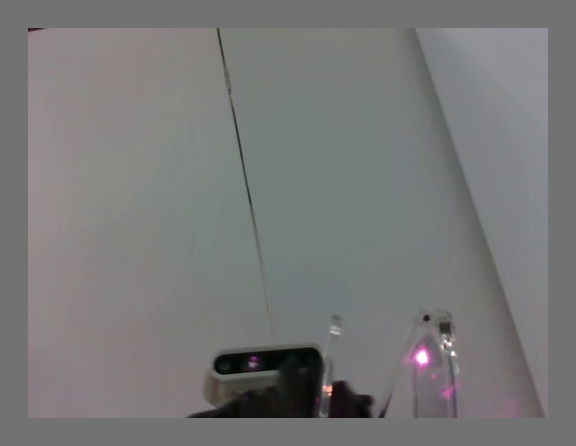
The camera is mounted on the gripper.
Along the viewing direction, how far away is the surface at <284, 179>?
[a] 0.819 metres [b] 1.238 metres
a
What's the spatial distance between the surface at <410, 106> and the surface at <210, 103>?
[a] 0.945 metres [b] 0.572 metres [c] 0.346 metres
c
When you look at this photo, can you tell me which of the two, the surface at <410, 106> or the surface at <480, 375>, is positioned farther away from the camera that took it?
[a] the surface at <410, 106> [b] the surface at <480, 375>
a
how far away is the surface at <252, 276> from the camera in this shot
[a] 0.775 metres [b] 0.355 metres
a
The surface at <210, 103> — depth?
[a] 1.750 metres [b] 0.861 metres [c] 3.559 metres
b
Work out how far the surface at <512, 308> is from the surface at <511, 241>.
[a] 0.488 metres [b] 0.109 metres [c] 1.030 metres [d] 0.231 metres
b
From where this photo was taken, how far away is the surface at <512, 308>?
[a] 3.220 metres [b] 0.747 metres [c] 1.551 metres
b
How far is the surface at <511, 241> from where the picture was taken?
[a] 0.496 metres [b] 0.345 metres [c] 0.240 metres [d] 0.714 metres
d
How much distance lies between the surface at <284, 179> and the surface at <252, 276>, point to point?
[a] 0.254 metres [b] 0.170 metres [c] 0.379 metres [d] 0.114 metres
b
